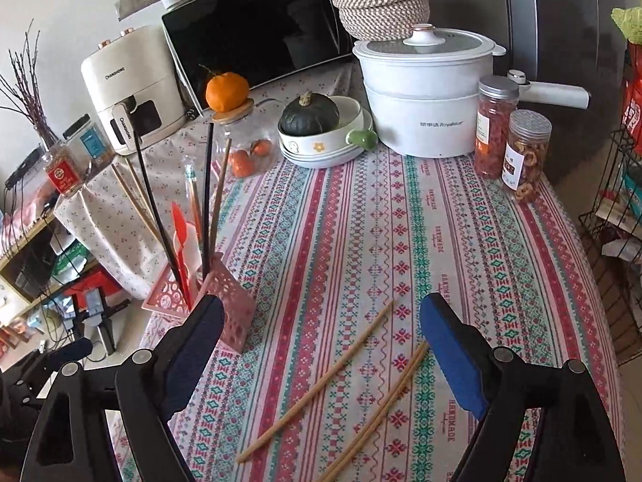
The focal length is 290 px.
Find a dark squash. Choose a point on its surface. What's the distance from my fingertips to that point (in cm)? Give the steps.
Where the fingertips would meet: pixel (325, 299), depth ≈ 12.9 cm
Dark squash: pixel (316, 126), depth ≈ 44.2 cm
Ahead = object depth − fingertip depth = 44.2 − 12.9 = 31.3 cm
Right of the fingertips ≈ -1.2 cm
Down from the fingertips ≈ -18.8 cm
Straight-line distance = √(ahead² + right² + down²) = √(31.3² + (-1.2)² + (-18.8)²) = 36.5 cm
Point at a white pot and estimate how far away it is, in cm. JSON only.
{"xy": [428, 103], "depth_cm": 35.2}
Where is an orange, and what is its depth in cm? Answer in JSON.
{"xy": [228, 93], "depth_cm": 44.0}
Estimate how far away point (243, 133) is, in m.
0.499
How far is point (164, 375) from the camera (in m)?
0.066
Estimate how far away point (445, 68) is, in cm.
30.7
